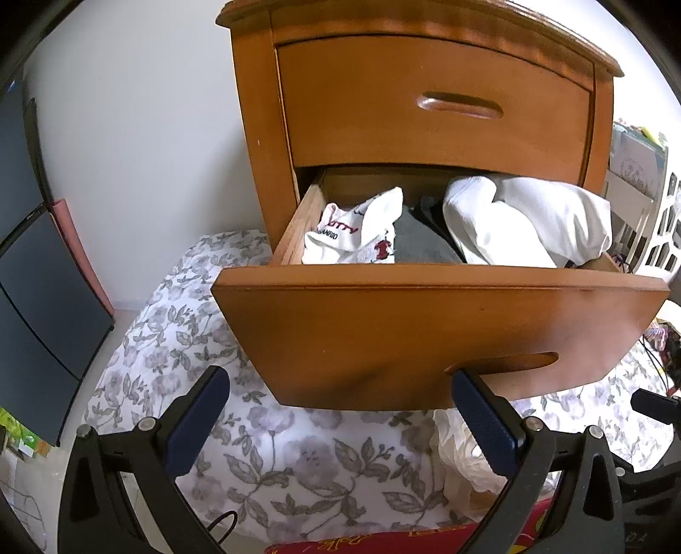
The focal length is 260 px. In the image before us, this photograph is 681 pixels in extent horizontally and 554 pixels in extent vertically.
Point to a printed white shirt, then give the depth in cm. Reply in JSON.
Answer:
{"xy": [358, 230], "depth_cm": 24.2}

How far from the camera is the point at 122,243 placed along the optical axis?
2.830 feet

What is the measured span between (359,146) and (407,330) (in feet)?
0.688

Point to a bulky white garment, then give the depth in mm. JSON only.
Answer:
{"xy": [523, 217], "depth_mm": 236}

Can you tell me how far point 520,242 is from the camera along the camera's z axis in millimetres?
214

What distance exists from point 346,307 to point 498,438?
9.0 centimetres

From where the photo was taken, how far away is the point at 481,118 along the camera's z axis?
203 millimetres

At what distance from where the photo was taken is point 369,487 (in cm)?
25.2

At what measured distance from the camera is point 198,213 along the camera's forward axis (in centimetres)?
75.6

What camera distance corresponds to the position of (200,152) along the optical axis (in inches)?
24.25

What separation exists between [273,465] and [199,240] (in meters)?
0.715

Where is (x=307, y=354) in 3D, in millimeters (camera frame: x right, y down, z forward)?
(-20, 38, 159)

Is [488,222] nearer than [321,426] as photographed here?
Yes

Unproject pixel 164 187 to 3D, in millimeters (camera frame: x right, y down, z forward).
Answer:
(-601, -360, 692)

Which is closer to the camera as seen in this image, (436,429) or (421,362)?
(421,362)

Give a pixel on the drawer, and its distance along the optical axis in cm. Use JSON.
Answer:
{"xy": [426, 324], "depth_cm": 13.2}

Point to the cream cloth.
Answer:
(464,460)

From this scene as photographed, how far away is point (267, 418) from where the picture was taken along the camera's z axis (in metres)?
0.331

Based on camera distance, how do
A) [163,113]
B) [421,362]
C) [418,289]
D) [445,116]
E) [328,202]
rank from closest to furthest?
[418,289]
[421,362]
[445,116]
[328,202]
[163,113]

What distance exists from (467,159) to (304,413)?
1.256 feet

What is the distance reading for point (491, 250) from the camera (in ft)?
0.679
